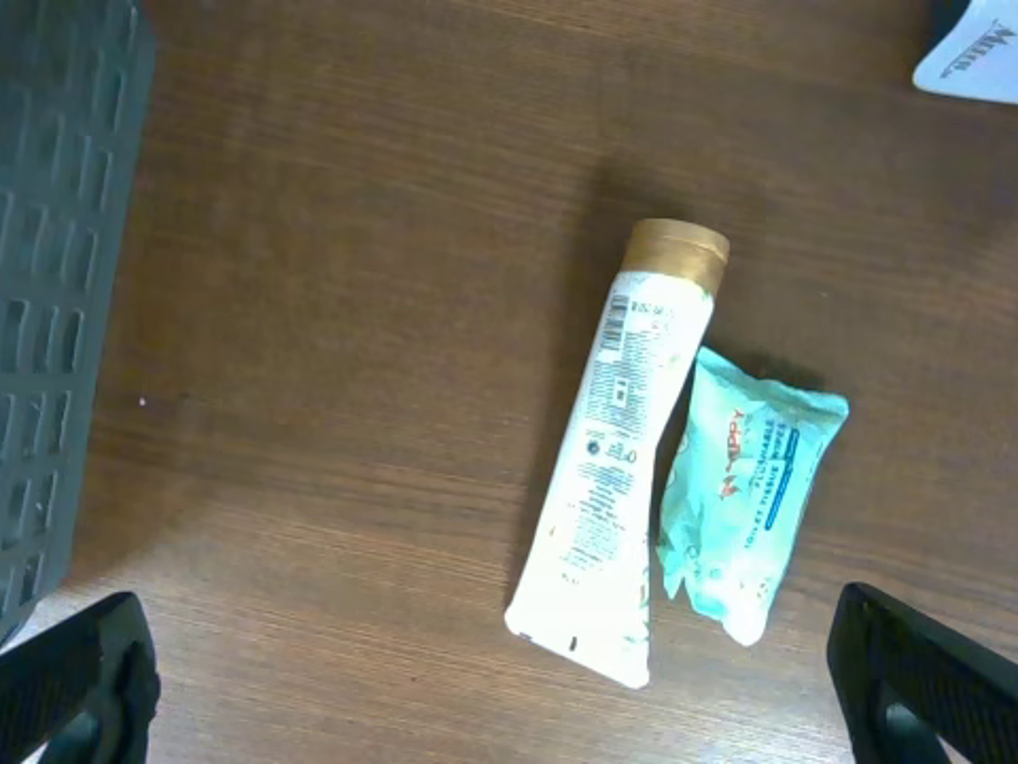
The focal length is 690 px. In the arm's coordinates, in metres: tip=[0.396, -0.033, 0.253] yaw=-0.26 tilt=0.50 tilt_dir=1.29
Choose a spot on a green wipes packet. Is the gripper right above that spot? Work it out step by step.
Green wipes packet: pixel (764, 425)
Going straight down, the gripper lands at: (487, 469)
Gap right in the picture ≈ 0.128 m
Gap up in the picture ≈ 0.025 m
Picture right, in the arm's axes = (cos(yaw), sin(yaw)) = (cos(-0.26), sin(-0.26)) = (0.966, -0.257)
Picture up, in the arm's axes = (-sin(yaw), cos(yaw)) = (0.257, 0.966)
Move = gap right × picture right + gap up × picture up = 0.128 × (0.966, -0.257) + 0.025 × (0.257, 0.966) = (0.130, -0.009) m
Goal = tip + move = (0.396, -0.033) + (0.130, -0.009) = (0.526, -0.042) m
Length of the move = √(0.130² + (-0.009)²) = 0.130 m
Lined up (within 0.02 m)? 0.130 ≥ 0.02, so no
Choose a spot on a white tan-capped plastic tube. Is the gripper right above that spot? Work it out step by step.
White tan-capped plastic tube: pixel (582, 597)
Going straight down, the gripper lands at: (487, 469)
Gap right in the picture ≈ 0.045 m
Gap up in the picture ≈ -0.057 m
Picture right, in the arm's axes = (cos(yaw), sin(yaw)) = (cos(-0.26), sin(-0.26)) = (0.966, -0.257)
Picture up, in the arm's axes = (-sin(yaw), cos(yaw)) = (0.257, 0.966)
Move = gap right × picture right + gap up × picture up = 0.045 × (0.966, -0.257) + (-0.057) × (0.257, 0.966) = (0.029, -0.067) m
Goal = tip + move = (0.396, -0.033) + (0.029, -0.067) = (0.425, -0.100) m
Length of the move = √(0.029² + (-0.067)²) = 0.073 m
Lined up (within 0.02 m)? 0.073 ≥ 0.02, so no
